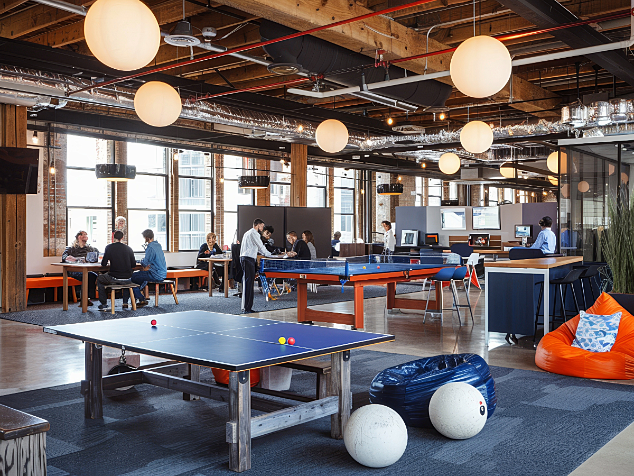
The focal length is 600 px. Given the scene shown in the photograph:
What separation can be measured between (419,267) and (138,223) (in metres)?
8.57

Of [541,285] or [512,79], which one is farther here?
[512,79]

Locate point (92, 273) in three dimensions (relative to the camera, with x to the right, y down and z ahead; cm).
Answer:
(-468, 74, 1262)

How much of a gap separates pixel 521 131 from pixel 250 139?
602cm

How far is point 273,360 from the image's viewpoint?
3277 mm

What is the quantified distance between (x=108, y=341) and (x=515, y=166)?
1583 cm

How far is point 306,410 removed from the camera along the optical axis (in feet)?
12.5

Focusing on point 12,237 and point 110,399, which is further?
point 12,237

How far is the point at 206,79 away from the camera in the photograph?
10648 mm

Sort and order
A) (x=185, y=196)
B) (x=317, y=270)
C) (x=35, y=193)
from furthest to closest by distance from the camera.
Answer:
(x=185, y=196) > (x=35, y=193) > (x=317, y=270)

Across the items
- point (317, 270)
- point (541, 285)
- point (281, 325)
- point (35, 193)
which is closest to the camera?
point (281, 325)

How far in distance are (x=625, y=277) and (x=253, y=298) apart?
6047mm

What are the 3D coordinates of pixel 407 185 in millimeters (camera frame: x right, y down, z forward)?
(3516, -2031, 23594)

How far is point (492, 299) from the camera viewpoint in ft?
24.2

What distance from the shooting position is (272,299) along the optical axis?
1221 centimetres

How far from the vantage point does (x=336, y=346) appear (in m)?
3.62

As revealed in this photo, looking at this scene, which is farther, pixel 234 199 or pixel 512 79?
pixel 234 199

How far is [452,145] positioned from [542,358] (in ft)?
26.4

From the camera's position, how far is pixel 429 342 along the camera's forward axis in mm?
7422

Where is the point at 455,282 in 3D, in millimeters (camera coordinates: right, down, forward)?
(3461, 1101, 15086)

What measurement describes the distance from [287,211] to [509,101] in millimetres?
6462

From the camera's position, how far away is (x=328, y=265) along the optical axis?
32.0 ft

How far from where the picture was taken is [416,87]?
8.36 metres
